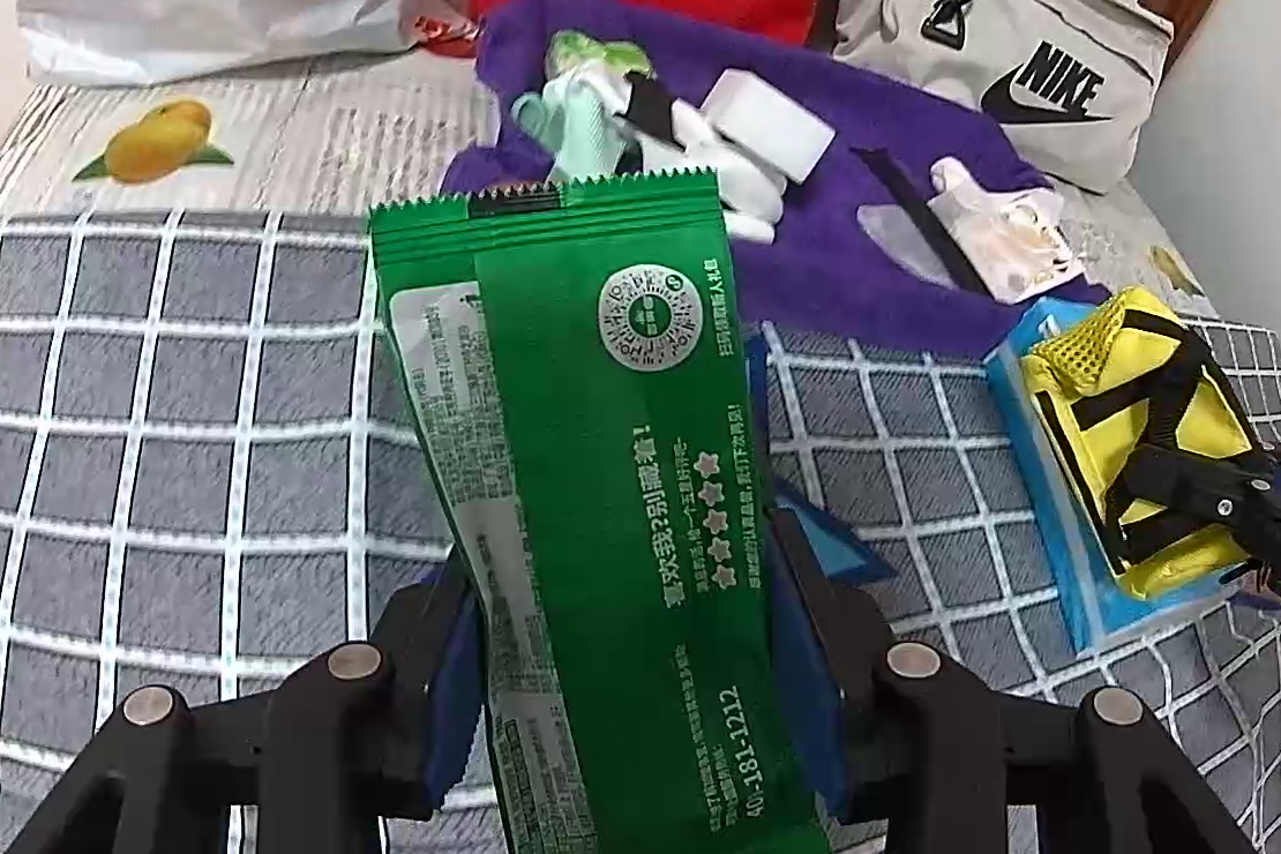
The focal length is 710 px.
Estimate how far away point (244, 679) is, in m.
0.170
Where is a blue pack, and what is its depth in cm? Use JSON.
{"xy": [1065, 549], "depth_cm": 26.0}
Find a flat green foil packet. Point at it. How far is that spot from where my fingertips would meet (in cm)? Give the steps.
Where the fingertips would meet: pixel (630, 530), depth ≈ 13.1 cm
Flat green foil packet: pixel (609, 422), depth ≈ 10.1 cm
Forward = object depth − fingertip depth = 10.1 − 13.1 = -3.0 cm
Right of the fingertips ≈ -0.3 cm
Down from the fingertips ≈ -2.4 cm
Distance = √(forward² + right² + down²) = √((-3.0)² + (-0.3)² + (-2.4)²) = 3.9 cm
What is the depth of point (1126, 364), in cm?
19.3
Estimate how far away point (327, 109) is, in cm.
32.9
